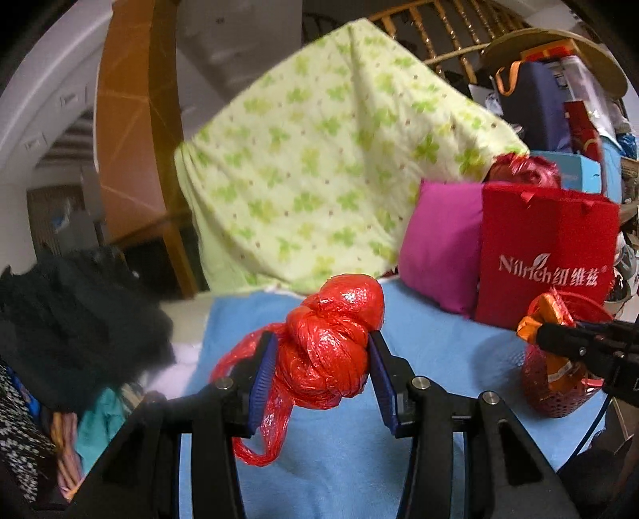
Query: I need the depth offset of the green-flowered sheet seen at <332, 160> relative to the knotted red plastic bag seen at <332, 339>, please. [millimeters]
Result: 920
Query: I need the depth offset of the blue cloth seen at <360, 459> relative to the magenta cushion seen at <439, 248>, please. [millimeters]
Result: -309
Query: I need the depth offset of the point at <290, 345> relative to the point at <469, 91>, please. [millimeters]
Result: -861
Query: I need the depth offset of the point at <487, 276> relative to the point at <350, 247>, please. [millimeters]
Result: -579
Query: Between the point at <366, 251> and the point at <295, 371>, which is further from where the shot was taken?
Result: point at <366, 251>
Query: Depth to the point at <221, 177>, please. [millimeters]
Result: 1001
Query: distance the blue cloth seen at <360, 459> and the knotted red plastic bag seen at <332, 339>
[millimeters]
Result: 316
